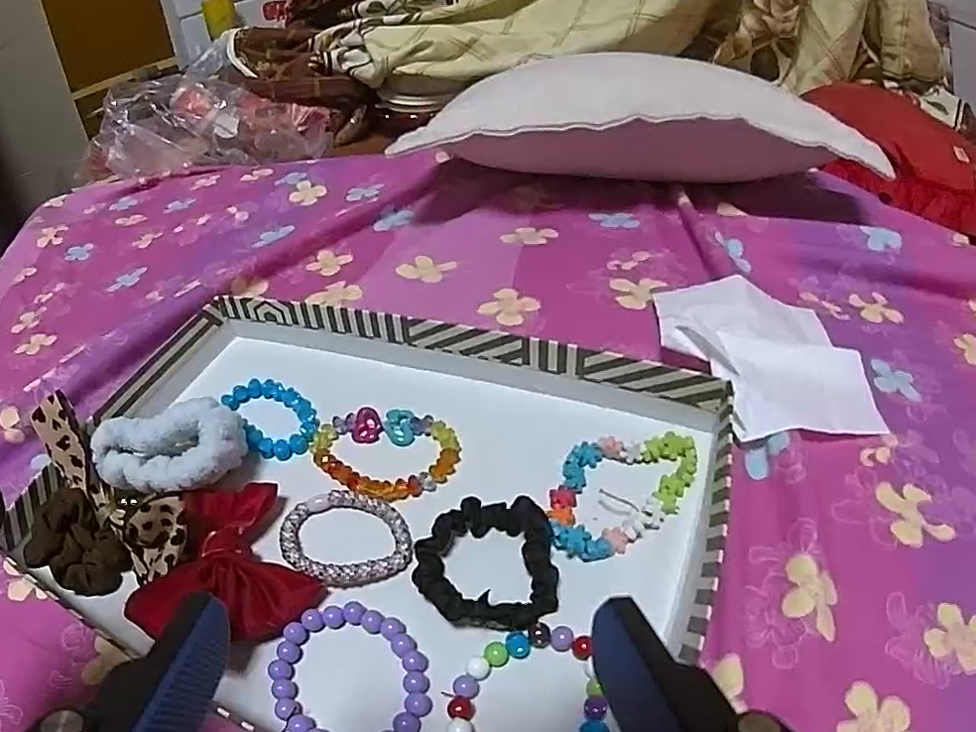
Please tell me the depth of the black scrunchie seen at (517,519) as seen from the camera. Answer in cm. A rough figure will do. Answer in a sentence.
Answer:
In this image, the depth of the black scrunchie seen at (517,519) is roughly 26 cm.
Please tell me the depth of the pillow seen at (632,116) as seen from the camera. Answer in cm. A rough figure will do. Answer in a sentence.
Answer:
In this image, the depth of the pillow seen at (632,116) is roughly 39 cm.
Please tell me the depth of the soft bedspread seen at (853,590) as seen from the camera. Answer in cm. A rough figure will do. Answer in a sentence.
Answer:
In this image, the depth of the soft bedspread seen at (853,590) is roughly 21 cm.
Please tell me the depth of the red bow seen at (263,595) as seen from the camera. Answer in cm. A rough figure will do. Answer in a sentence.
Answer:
In this image, the depth of the red bow seen at (263,595) is roughly 25 cm.
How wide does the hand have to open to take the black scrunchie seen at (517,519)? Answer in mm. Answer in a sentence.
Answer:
In reality, the black scrunchie seen at (517,519) is 58 mm wide.
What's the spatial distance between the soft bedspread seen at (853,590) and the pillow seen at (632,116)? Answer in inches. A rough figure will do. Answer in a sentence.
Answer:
The estimated distance from the pillow seen at (632,116) to the soft bedspread seen at (853,590) is 14 in.
